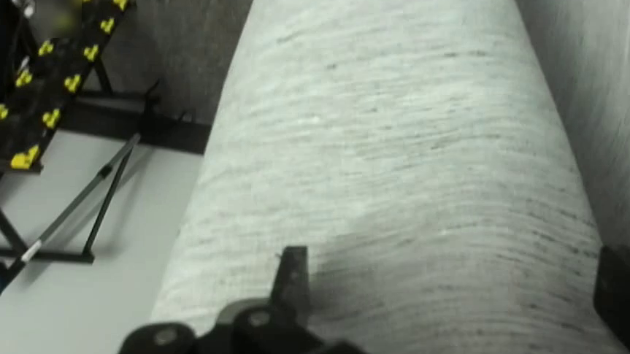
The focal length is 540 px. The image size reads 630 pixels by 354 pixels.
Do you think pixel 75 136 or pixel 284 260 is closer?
pixel 284 260

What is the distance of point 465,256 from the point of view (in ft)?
0.54

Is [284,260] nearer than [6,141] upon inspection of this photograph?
Yes

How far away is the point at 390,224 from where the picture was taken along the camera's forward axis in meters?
0.17

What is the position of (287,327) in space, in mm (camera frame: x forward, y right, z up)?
(112, -6, -32)

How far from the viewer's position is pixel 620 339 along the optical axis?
0.465 feet

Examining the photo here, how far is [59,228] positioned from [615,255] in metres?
1.49

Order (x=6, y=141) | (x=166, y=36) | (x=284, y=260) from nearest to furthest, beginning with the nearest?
(x=284, y=260)
(x=6, y=141)
(x=166, y=36)

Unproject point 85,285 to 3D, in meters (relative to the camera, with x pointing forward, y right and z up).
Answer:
(1.336, -0.559, -0.267)

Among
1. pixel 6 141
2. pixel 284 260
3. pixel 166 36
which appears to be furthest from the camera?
pixel 166 36

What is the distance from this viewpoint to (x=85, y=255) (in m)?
1.37

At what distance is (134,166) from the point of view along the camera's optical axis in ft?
5.01

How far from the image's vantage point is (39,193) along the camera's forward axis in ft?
4.88

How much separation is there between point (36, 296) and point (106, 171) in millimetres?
372

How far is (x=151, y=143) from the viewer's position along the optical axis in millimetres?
1568

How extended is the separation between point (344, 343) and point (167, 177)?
4.839 ft

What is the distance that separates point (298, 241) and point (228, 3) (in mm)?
1300

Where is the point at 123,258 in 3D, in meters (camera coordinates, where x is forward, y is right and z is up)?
(1.381, -0.484, -0.208)

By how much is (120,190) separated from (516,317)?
4.782 feet

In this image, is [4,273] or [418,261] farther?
[4,273]

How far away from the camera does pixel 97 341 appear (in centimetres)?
125.8

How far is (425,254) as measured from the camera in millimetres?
166

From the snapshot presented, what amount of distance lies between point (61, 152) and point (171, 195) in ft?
1.14
